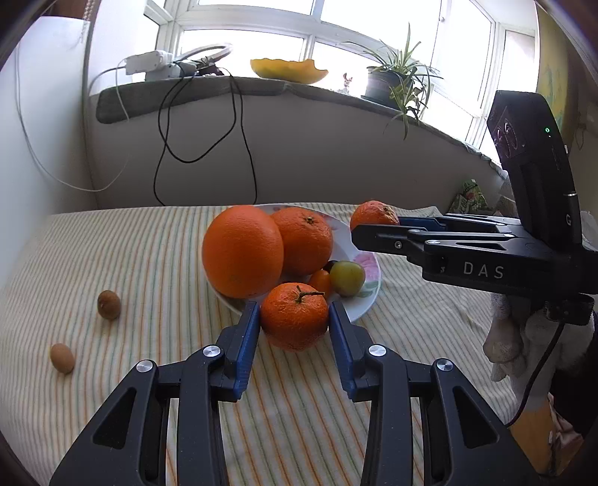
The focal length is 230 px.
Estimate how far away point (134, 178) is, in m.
0.415
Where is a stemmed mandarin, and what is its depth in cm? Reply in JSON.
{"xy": [294, 316], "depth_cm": 10.5}
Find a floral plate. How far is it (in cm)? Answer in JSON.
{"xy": [364, 303], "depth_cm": 19.4}
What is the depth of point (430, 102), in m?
1.208
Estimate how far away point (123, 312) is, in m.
0.167
